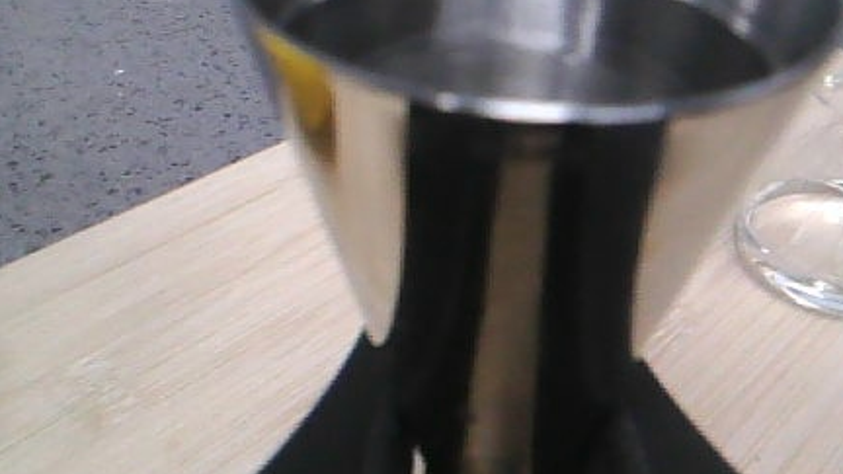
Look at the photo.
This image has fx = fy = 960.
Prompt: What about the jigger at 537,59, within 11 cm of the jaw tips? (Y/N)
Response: Y.

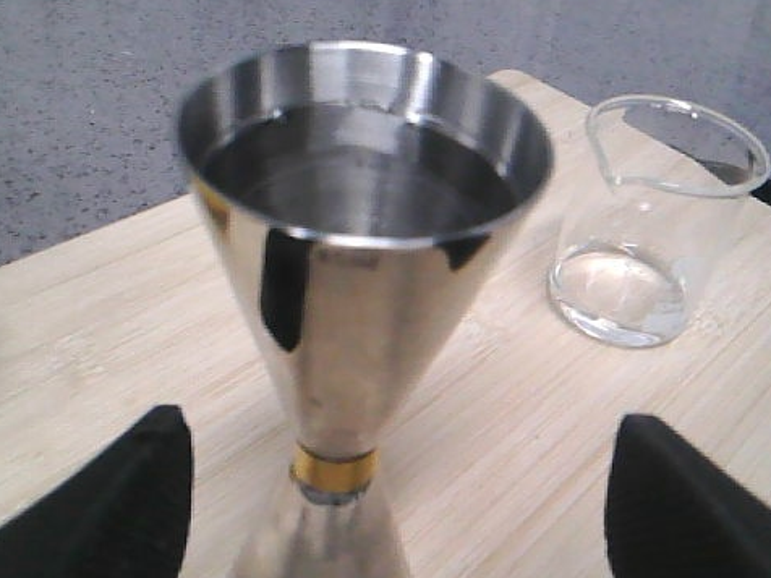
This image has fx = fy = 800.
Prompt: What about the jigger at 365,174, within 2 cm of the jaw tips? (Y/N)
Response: N.

